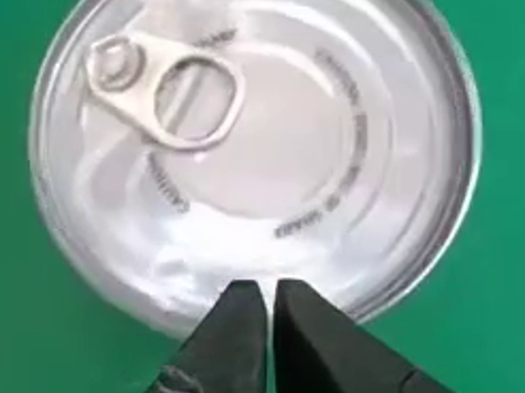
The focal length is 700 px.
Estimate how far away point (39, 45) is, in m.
0.18
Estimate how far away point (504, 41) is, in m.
0.18
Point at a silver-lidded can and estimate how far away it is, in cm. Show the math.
Position in the image: (252, 135)
Edge pixels: (31, 148), (477, 107)
Span in the image = √((477 - 31)² + (148 - 107)²) = 448 px
True span ≈ 9.1 cm
Depth = focal length · true span / span in the image = 700 · 9.1 / 448 = 14.2 cm
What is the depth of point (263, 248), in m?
0.14
